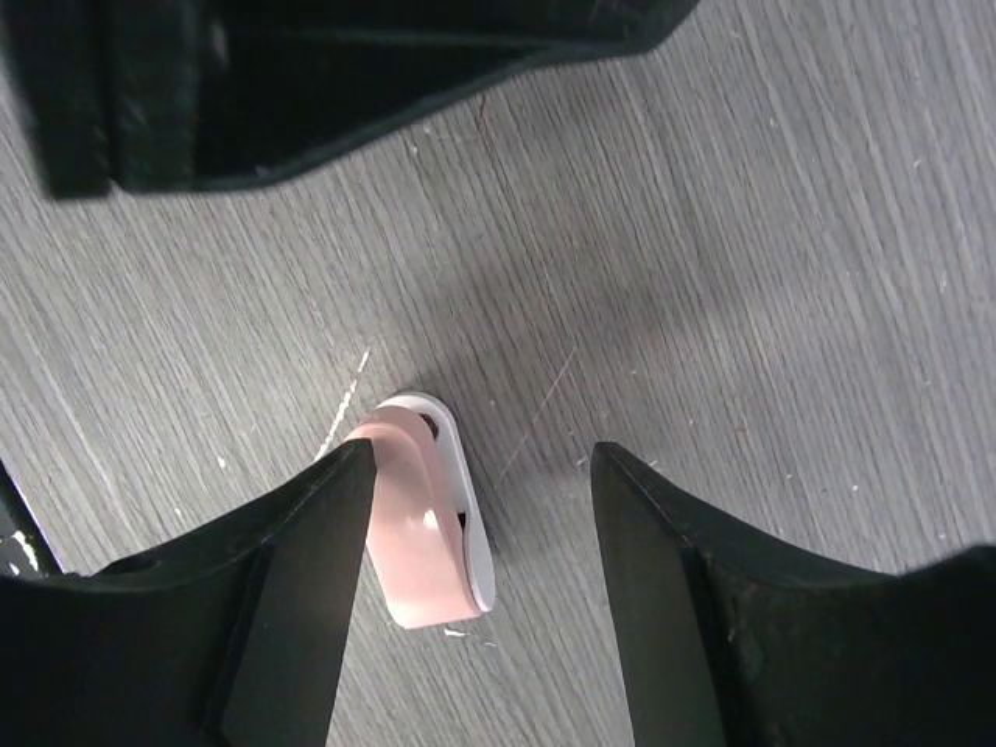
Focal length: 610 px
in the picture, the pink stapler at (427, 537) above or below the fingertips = Below.
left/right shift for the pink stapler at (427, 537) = 1.4 cm to the left.
